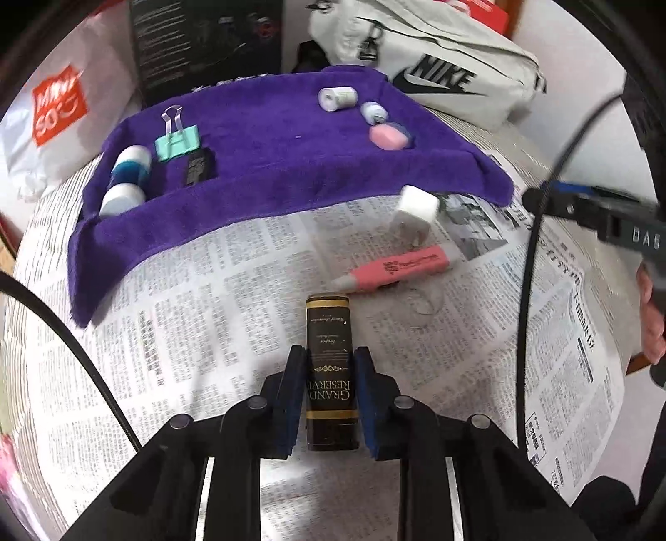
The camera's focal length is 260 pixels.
Question: Suppose a toy car drives from the blue-and-white tube straight to the photo's right side. Does it have to cross the middle of the photo?
Answer: Yes

Question: Suppose a toy car drives from the mint binder clip straight to the photo's right side. Does it have to cross the middle of the photo?
Answer: Yes

Question: When swapping the white cylinder @ (337, 98) and the blue-and-white tube, which object travels toward the left of the frame: the blue-and-white tube or the white cylinder @ (337, 98)?
Answer: The white cylinder

Question: Once the image is turned upside down by a half-turn rotation, is the mint binder clip on the left or right of the small white cap @ (374, 111)?
Answer: Right

